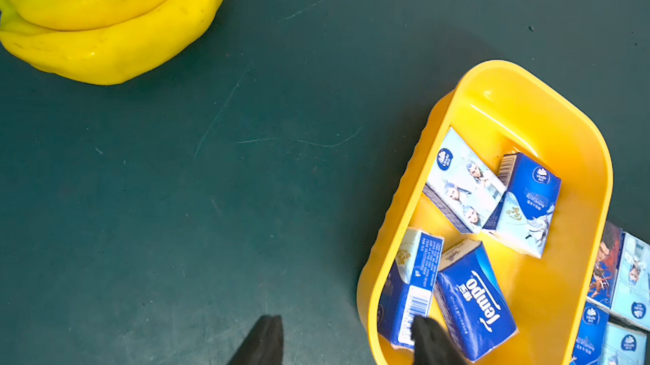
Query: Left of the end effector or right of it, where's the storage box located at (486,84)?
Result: right
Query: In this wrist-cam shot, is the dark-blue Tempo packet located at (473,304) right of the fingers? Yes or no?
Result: yes
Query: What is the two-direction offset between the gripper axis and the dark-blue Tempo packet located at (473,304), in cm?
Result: right by 10.0 centimetres, down by 14.0 centimetres
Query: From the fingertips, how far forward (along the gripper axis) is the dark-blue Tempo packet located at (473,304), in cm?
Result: approximately 12.8 centimetres
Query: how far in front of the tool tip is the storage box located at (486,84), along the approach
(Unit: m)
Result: approximately 0.225 metres
